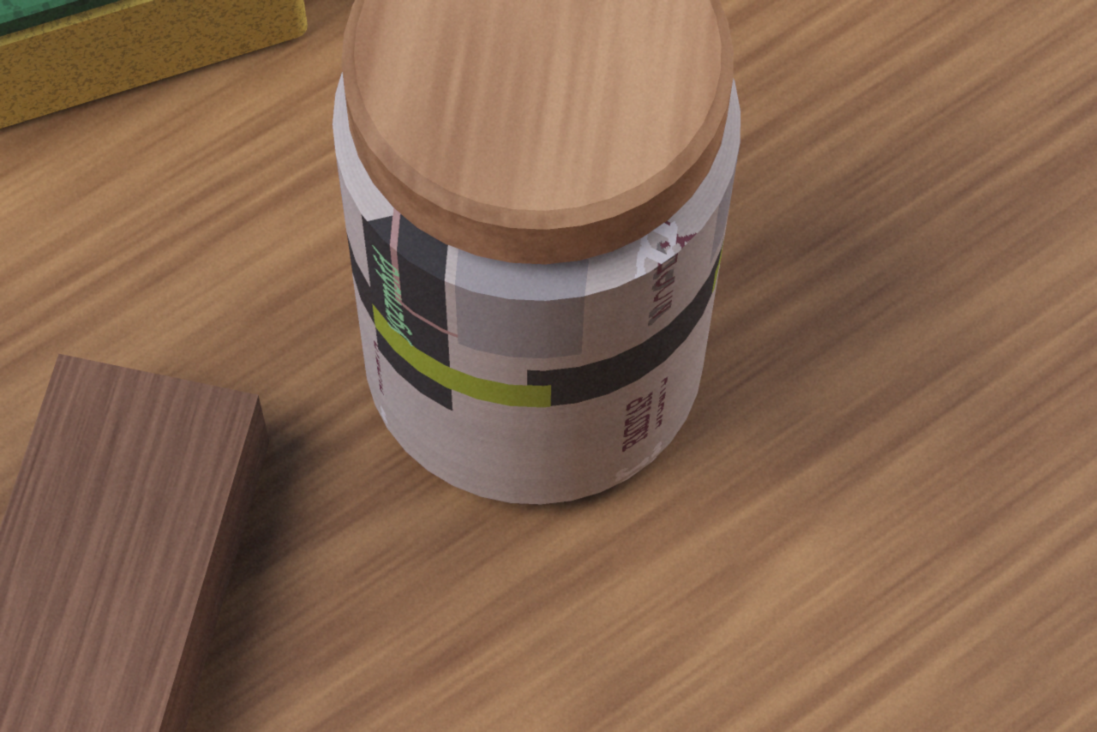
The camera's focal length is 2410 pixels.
How far away does the jar @ x=536, y=229 sit from the point where this was shot?
[A] 13.7 inches
[B] 3.0 inches
[C] 8.3 inches
[D] 5.0 inches
Answer: [A]
Say whether the spot at pixel x=722, y=156 is located less than 36 inches from the camera that shot this.
[A] Yes
[B] No
Answer: [A]
What's the depth to the spot at pixel x=366, y=426?
[A] 9.3 inches
[B] 17.8 inches
Answer: [B]
